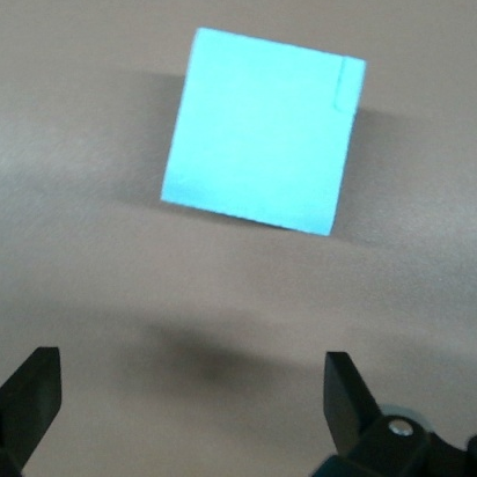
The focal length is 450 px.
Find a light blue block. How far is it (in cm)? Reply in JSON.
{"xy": [265, 120], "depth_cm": 15.1}
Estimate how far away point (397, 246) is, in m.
0.207
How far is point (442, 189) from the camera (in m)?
0.207
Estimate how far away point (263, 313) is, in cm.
20.9
